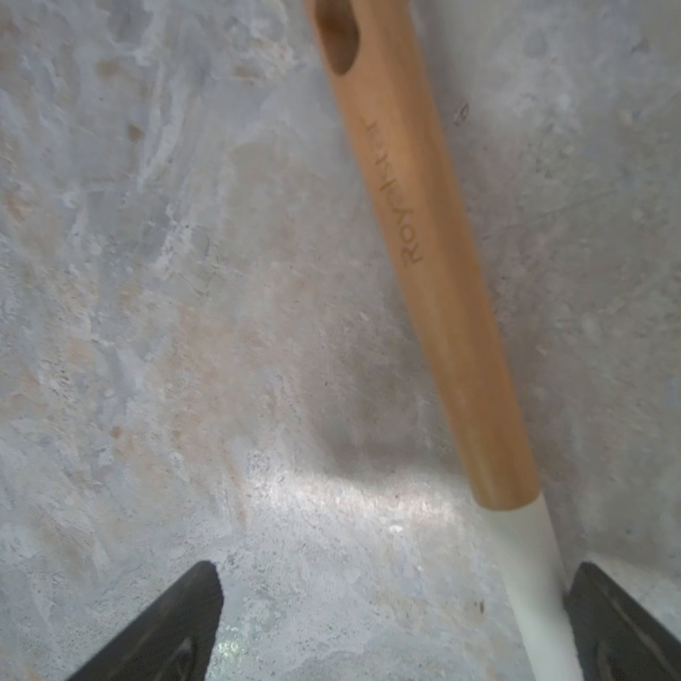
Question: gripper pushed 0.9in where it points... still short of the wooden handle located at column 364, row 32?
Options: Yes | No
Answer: Yes

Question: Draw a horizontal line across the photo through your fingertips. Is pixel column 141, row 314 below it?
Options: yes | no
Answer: no

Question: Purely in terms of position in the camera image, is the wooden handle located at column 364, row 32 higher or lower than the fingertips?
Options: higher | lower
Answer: higher

